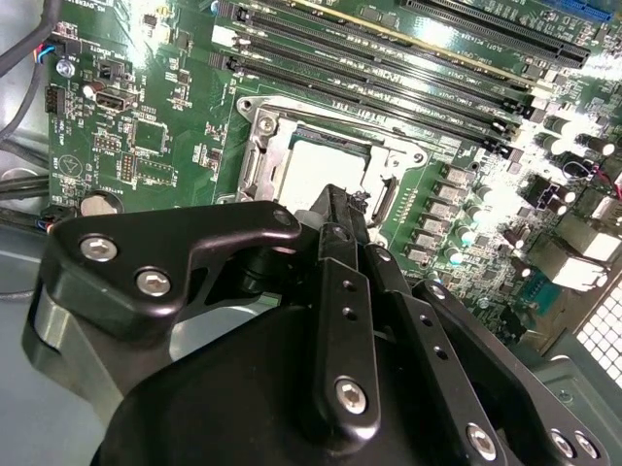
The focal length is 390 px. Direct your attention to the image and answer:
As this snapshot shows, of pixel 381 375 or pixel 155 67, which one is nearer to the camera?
pixel 381 375

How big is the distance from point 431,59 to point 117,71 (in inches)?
5.94

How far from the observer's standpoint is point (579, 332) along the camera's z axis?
8.49 inches

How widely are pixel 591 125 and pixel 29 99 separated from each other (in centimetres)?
26.7

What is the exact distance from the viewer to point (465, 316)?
112mm

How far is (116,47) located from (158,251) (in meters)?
0.150

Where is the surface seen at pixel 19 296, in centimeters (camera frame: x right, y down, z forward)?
(-15.0, 3.4, 19.7)

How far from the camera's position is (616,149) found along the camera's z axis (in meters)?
0.201

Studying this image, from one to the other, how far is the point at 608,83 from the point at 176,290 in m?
0.226

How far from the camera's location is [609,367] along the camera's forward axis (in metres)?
0.194

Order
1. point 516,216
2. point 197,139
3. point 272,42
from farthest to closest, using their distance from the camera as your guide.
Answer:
point 516,216 > point 197,139 > point 272,42

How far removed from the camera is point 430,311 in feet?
0.326

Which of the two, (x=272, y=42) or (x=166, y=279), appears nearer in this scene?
(x=166, y=279)

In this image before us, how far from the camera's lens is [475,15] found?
0.167 m

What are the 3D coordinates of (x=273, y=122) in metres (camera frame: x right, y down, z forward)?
(-0.018, -0.054, 0.191)

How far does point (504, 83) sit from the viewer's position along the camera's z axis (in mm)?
185

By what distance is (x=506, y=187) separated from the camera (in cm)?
21.5

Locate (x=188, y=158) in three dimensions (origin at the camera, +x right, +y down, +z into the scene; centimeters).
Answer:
(-6.5, -3.9, 20.6)

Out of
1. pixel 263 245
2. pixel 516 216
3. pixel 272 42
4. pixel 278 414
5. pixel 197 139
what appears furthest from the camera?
pixel 516 216

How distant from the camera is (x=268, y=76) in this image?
0.185m

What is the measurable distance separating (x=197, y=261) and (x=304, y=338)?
0.030 meters

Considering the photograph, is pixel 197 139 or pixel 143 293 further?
pixel 197 139
